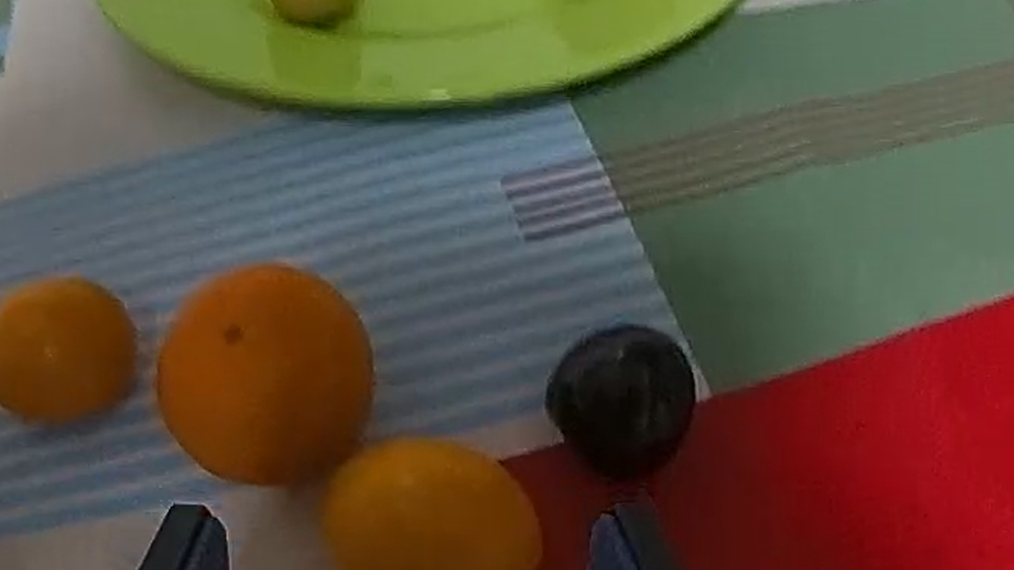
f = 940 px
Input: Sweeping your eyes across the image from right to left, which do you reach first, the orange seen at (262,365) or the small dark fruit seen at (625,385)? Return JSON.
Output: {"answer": "the small dark fruit"}
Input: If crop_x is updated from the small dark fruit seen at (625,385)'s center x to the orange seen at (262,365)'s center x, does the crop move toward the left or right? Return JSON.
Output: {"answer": "left"}
